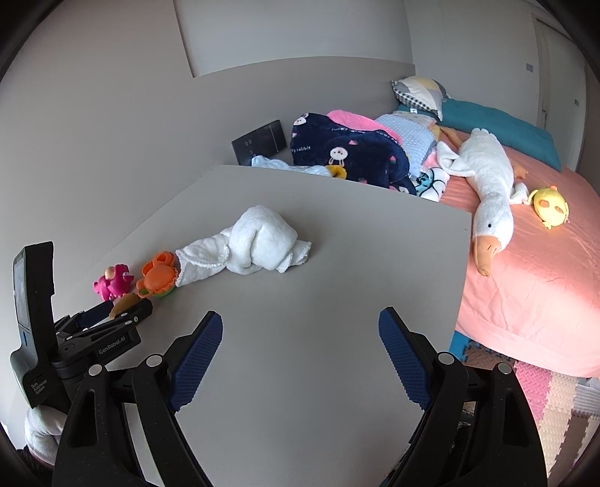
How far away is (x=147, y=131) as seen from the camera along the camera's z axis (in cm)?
31.2

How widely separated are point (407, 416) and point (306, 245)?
170 millimetres

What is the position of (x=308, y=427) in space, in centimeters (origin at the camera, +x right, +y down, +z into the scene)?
(0.6, 11.9, 12.3)

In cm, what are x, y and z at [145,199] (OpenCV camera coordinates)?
(-29.5, -10.1, 36.1)

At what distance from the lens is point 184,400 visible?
0.065m

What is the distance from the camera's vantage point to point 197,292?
0.224 metres

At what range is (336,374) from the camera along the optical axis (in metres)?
0.148

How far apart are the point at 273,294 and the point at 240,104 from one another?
47.1cm

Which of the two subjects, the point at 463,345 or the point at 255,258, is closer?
the point at 255,258

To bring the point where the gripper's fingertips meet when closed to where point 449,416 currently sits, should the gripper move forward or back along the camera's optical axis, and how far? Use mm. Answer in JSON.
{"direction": "back", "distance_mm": 86}

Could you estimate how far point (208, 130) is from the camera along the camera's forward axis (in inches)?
16.51

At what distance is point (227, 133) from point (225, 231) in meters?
0.357

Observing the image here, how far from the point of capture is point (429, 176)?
2.117ft

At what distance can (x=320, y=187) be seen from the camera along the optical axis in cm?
32.2

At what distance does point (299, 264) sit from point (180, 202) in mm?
300

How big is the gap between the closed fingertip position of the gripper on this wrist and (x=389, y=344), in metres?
0.052

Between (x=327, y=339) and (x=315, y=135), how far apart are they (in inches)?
19.60

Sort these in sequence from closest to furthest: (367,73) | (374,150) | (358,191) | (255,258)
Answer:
(255,258), (358,191), (374,150), (367,73)

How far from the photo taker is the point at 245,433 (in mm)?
123

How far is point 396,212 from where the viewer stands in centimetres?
25.6

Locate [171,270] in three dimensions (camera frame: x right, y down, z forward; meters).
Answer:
(-0.141, 0.021, 0.226)

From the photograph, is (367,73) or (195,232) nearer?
(195,232)

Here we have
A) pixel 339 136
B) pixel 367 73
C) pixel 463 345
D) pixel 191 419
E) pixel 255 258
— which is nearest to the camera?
pixel 191 419

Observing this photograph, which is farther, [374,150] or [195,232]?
[374,150]

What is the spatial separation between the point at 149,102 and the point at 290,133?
1.375ft

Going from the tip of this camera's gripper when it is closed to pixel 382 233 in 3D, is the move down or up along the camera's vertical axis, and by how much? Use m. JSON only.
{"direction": "up", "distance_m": 0.056}

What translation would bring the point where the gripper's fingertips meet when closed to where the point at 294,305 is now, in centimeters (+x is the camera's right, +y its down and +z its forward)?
(-0.6, 1.0, 6.6)
